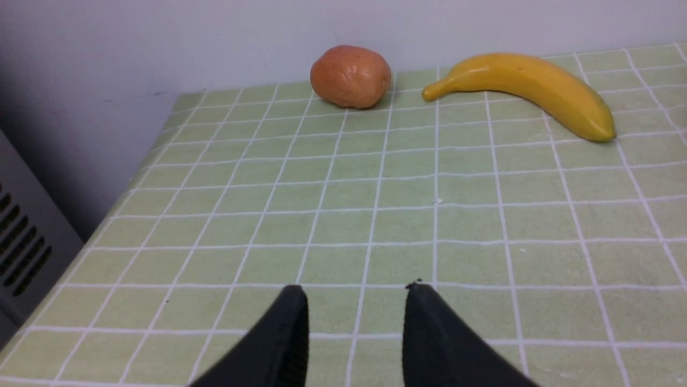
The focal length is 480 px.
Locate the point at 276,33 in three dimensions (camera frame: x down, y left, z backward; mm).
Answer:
(-178, 74, -522)

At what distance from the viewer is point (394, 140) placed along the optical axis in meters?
0.43

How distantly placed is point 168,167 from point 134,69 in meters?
0.17

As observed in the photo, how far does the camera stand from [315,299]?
309 millimetres

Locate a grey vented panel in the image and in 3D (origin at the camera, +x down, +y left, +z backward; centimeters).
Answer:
(21, 242), at (4.7, 35.5, -53.3)

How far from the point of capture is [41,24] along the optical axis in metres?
0.53

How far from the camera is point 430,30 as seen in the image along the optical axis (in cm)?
50.6

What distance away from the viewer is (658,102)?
1.343ft

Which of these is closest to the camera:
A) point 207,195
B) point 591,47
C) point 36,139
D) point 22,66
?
point 207,195

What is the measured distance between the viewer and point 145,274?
1.160 feet

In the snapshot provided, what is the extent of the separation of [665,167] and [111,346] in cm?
39.4

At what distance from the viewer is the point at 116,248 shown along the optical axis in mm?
383

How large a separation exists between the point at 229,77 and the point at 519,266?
0.40 meters

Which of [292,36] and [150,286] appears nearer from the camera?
[150,286]

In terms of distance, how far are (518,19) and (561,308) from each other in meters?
0.33

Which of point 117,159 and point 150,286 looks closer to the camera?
point 150,286

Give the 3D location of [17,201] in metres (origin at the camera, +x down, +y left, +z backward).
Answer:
(0.002, 0.360, -0.533)

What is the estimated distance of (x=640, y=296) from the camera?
10.67 inches
